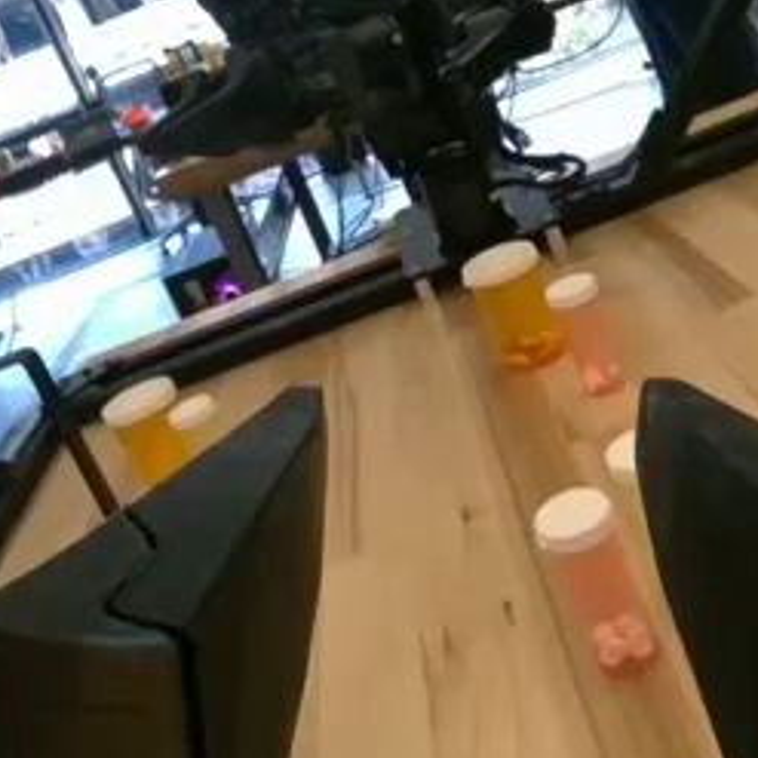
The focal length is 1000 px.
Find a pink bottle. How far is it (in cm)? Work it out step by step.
Location: (578, 538)
Endpoints: (564, 492), (625, 675)
Size in the image = √((625 − 564)² + (675 − 492)²) = 193 px
True size ≈ 6.7 cm
Depth = focal length × true size / size in the image = 1000 × 6.7 / 193 = 34.7 cm
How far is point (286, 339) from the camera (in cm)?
78.6
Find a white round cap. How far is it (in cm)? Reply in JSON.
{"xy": [510, 259], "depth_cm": 57.8}
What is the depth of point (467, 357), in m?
0.634
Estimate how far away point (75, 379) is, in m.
0.838
